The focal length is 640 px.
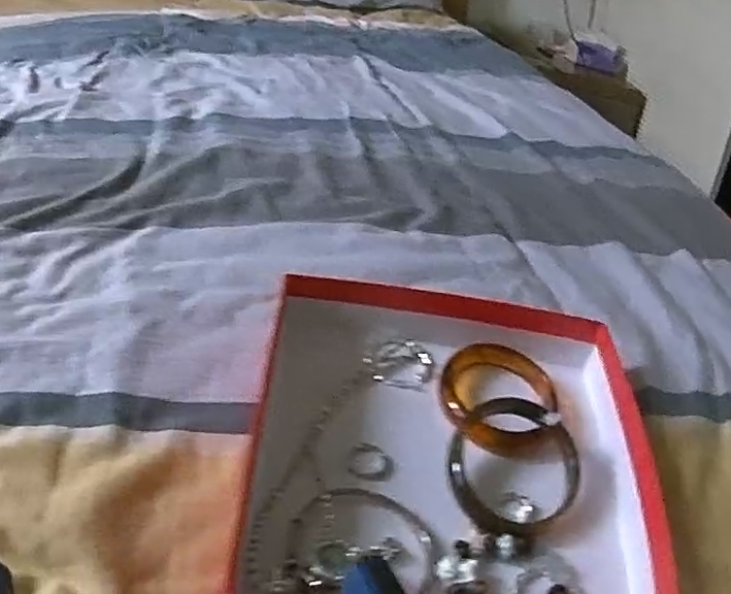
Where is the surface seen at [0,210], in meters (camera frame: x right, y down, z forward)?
(-0.292, -0.080, 0.455)

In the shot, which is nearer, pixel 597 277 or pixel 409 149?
pixel 597 277

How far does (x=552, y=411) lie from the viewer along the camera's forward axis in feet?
1.169

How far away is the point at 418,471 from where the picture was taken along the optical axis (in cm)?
32.0

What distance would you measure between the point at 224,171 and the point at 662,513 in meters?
0.448

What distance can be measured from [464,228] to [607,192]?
24.3 cm

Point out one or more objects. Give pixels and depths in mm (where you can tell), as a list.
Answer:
- striped bedspread (22, 285): 385 mm
- amber bangle (455, 388)
- silver chain (312, 450)
- brown bangle (460, 475)
- nightstand (596, 94): 1752 mm
- red box (256, 470)

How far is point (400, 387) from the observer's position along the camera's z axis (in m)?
0.364

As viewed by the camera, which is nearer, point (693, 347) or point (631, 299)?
point (693, 347)

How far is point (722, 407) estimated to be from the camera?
0.395 m

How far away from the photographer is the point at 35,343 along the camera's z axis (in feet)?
1.116

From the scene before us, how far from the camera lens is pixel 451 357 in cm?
37.8

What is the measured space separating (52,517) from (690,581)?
1.065 feet

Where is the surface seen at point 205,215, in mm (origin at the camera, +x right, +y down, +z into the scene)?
(-123, -66, 487)

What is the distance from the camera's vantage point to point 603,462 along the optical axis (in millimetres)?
345

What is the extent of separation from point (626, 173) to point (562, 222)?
22.2 cm

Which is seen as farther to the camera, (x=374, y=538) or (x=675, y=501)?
(x=675, y=501)

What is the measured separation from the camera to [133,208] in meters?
0.485
